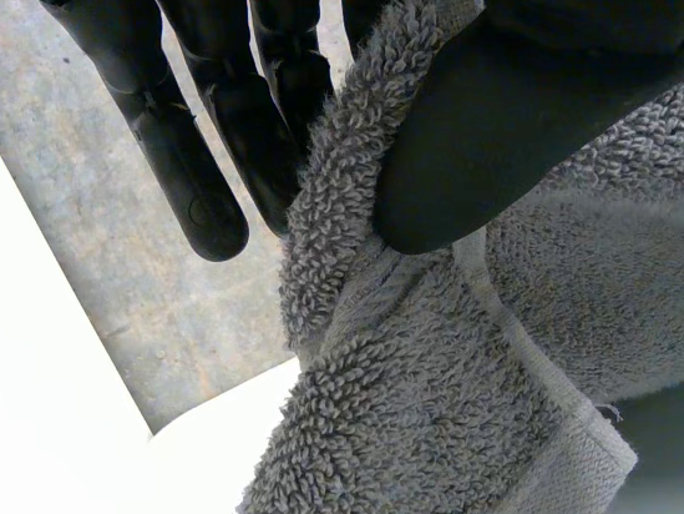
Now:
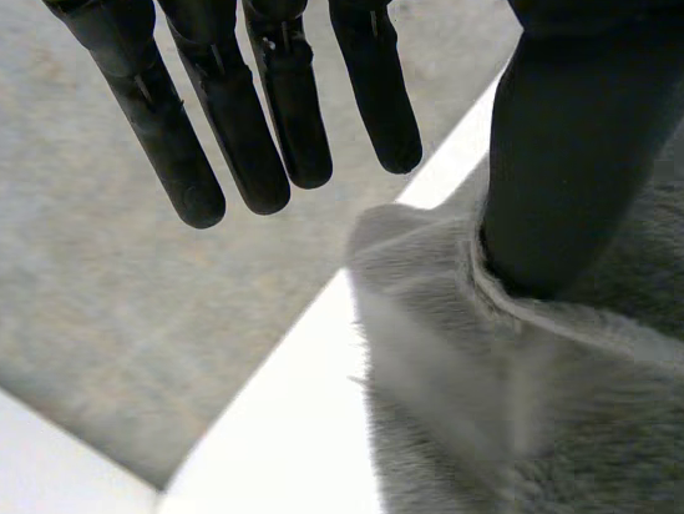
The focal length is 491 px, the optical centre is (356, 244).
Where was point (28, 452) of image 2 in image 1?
[70, 346]
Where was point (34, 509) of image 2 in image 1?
[60, 397]
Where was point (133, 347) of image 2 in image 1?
[187, 297]
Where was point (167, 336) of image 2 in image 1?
[219, 301]
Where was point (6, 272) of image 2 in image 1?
[118, 189]
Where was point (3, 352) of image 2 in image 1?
[83, 253]
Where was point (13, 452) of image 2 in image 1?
[60, 340]
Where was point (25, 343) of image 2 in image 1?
[104, 254]
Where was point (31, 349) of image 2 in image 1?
[106, 261]
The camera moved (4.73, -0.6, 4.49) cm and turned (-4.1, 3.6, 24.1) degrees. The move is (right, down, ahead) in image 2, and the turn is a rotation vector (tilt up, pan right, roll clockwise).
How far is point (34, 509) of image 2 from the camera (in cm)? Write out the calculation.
In image 1: (60, 397)
Lens distortion: small
Without the rotation = (60, 397) rotated by (4.1, -3.6, -24.1) degrees = (110, 478)
Parallax in x = 110 - 34 = 76 px
Pixels from centre = 110 - 356 = -246 px
Depth = (focal length × move right - pixels from centre × move ahead) / parallax = (491 × 4.73 - (-246) × 4.49) / 76 = (2322.43 - (-1104.54)) / 76 = 3426.97 / 76 = 45.1 cm
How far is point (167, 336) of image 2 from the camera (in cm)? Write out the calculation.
In image 1: (219, 301)
Lens distortion: small
Without the rotation = (219, 301) rotated by (4.1, -3.6, -24.1) degrees = (216, 325)
Parallax in x = 216 - 167 = 49 px
Pixels from centre = 216 - 356 = -140 px
Depth = (focal length × move right - pixels from centre × move ahead) / parallax = (491 × 4.73 - (-140) × 4.49) / 49 = (2322.43 - (-628.6)) / 49 = 2951.03 / 49 = 60.2 cm
